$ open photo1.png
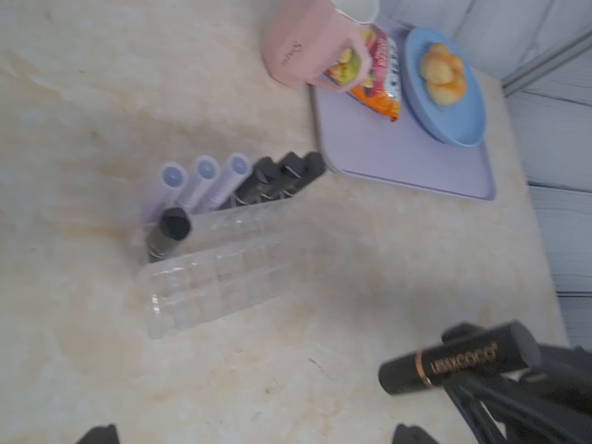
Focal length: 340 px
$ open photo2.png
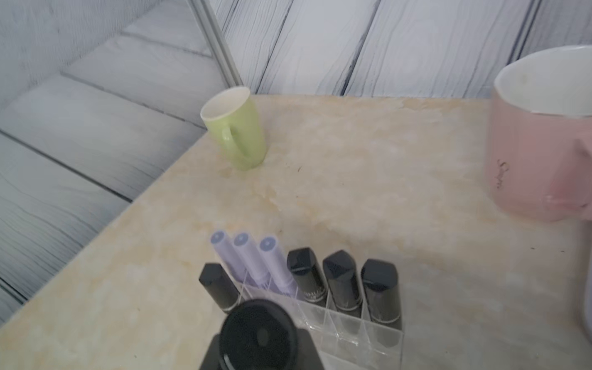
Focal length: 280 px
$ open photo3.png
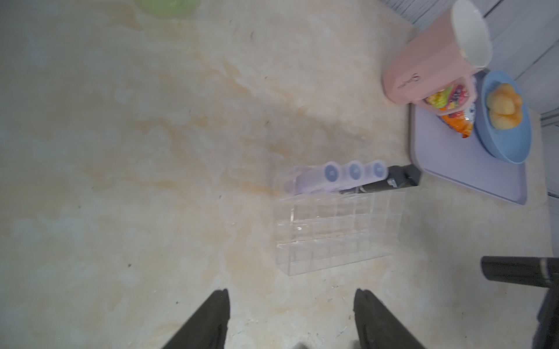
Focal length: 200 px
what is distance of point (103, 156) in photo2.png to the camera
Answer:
46.5cm.
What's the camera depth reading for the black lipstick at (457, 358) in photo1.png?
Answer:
15.6cm.
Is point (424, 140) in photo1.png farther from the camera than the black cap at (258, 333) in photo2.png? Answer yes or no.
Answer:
Yes.
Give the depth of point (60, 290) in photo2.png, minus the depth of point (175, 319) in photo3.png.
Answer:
18.7cm.
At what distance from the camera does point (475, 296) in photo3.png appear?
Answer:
35.6cm.
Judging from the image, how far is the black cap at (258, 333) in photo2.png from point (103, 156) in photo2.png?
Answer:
52.5cm.
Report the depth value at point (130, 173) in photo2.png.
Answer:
50.6cm.
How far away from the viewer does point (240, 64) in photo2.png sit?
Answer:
60.0cm.
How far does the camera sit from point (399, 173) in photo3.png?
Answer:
17.7cm.
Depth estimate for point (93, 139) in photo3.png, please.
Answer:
17.4cm.
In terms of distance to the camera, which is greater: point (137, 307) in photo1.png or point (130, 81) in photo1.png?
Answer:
Point (130, 81) in photo1.png.
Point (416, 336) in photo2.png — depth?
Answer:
23.2cm.
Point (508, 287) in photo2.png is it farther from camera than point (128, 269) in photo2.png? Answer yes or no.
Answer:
No.
